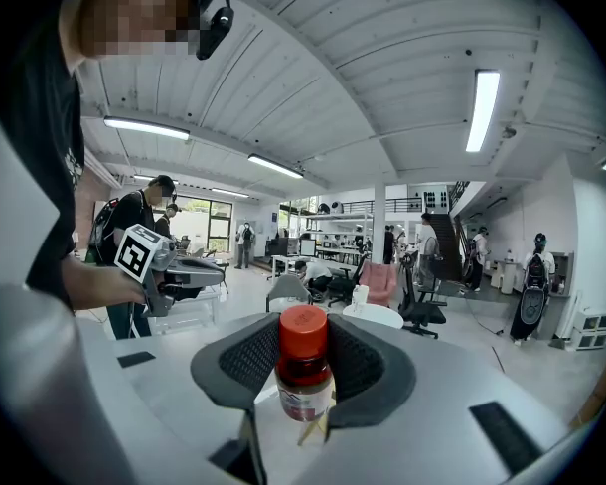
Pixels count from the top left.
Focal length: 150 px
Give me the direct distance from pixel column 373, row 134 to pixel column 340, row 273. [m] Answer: 2.58
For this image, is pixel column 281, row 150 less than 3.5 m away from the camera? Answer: yep
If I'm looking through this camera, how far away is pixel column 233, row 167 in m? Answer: 3.40
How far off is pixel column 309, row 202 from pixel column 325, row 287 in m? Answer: 3.40
